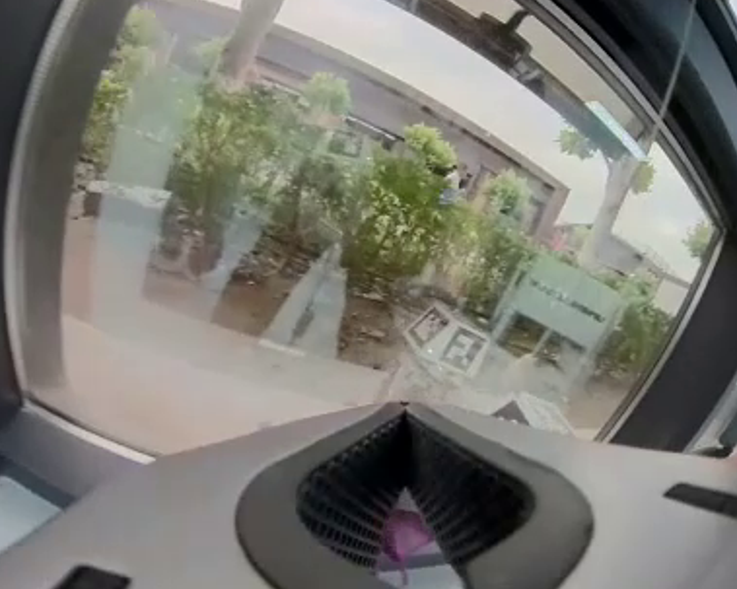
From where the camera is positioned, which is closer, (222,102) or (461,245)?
(222,102)

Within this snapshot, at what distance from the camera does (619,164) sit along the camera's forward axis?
0.776 ft

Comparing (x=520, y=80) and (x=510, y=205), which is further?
(x=510, y=205)

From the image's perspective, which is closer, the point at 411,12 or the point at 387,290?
the point at 411,12

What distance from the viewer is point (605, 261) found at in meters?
0.293

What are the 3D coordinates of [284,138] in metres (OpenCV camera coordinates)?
(-0.072, -0.128, 0.222)

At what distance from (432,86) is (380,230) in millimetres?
136

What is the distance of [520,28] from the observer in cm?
17.2

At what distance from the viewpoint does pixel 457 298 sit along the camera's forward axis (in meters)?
0.311

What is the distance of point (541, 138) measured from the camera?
22.5 cm

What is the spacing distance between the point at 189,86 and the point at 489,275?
0.335m

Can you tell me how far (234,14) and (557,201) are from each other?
0.340 meters

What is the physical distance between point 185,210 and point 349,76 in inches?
7.55

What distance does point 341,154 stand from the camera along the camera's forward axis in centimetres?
23.2

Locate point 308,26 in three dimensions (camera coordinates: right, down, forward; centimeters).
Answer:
(-5.3, -20.5, 17.3)

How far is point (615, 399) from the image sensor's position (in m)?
0.412

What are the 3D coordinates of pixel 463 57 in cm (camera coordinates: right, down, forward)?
(7.5, -19.7, 18.9)

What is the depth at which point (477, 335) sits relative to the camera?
0.334 m

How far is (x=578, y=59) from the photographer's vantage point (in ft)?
0.590

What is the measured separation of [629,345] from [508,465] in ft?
1.561

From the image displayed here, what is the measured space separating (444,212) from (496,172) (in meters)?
0.064
